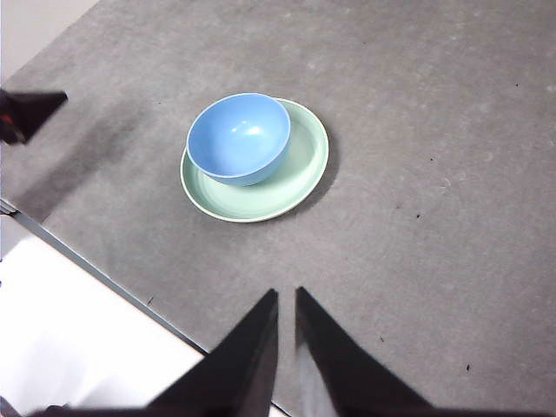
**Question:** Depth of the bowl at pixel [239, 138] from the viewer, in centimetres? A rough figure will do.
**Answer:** The depth is 54 cm.

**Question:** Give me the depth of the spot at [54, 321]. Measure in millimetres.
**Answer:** It's 476 mm away.

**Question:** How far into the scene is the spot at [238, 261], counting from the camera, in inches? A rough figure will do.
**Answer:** Looks like 19 in.

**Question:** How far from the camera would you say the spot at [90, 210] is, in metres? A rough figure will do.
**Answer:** The spot at [90, 210] sits about 0.55 m away.

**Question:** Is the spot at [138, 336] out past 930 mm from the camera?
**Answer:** No.

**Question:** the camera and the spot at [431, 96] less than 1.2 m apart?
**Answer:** Yes.

